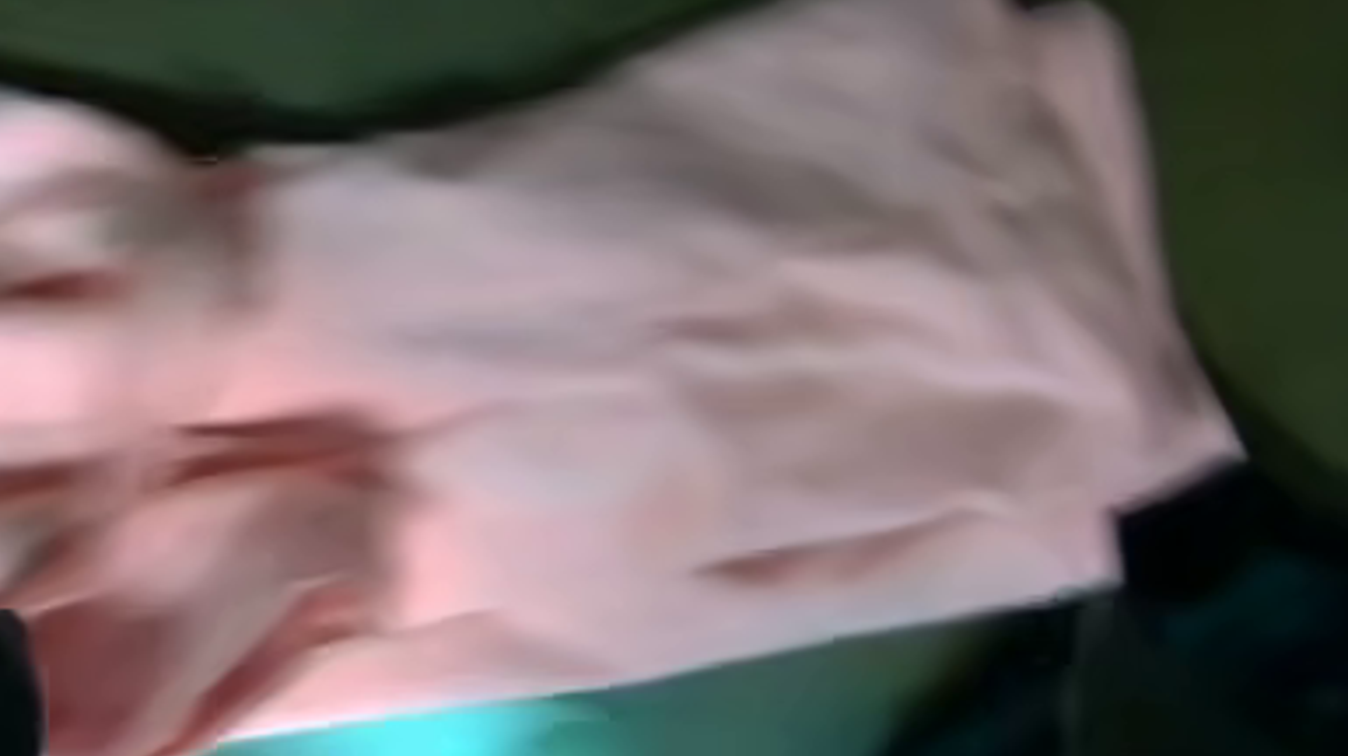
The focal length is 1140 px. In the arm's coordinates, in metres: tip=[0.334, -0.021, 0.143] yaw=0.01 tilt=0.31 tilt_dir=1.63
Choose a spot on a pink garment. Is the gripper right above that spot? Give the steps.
Pink garment: pixel (659, 376)
Going straight down, the gripper lands at: (557, 366)
Error right in the image ≈ 0.021 m
Error up in the image ≈ -0.002 m
Image right, in the arm's axes = (cos(yaw), sin(yaw)) = (cos(0.01), sin(0.01)) = (1.000, 0.010)
Image up, in the arm's axes = (-sin(yaw), cos(yaw)) = (-0.010, 1.000)
Move = error right × image right + error up × image up = 0.021 × (1.000, 0.010) + (-0.002) × (-0.010, 1.000) = (0.021, -0.002) m
Target = tip + move = (0.334, -0.021) + (0.021, -0.002) = (0.355, -0.023) m
Length of the move = √(0.021² + (-0.002)²) = 0.021 m
Lined up (within 0.02 m)? 0.021 ≥ 0.02, so no
